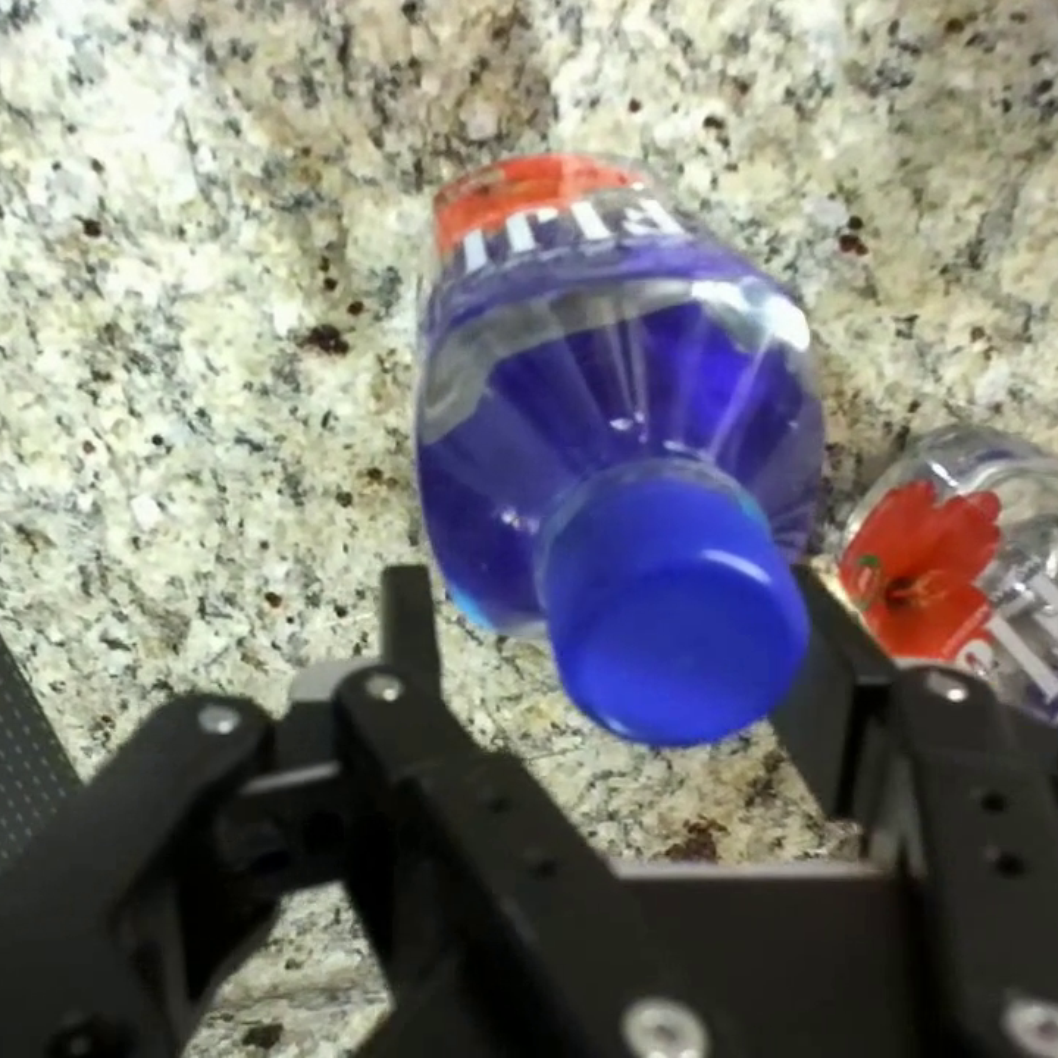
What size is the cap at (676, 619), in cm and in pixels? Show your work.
True size ≈ 3.3 cm
Edges: (652, 475), (698, 742)
Size in pixels = √((698 − 652)² + (742 − 475)²) = 271 px
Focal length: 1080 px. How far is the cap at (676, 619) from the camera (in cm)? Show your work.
Depth = focal length × true size ÷ size in pixels = 1080 × 3.3 ÷ 271 = 13.2 cm
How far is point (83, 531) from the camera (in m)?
0.32
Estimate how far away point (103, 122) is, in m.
0.27
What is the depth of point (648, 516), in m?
0.13
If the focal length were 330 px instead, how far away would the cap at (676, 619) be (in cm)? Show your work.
Depth = focal length × true size ÷ size in pixels = 330 × 3.3 ÷ 271 = 4.0 cm
